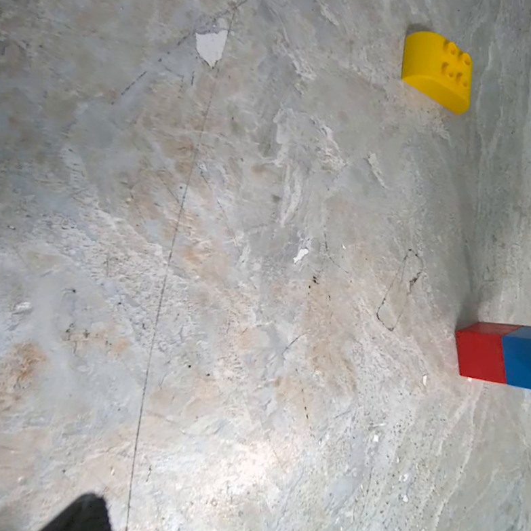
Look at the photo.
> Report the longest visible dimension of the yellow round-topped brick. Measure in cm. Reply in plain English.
Along its longest axis, the yellow round-topped brick measures 5.7 cm.
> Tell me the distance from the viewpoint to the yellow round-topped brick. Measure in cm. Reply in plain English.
The camera sees the yellow round-topped brick at a depth of 31.5 cm.
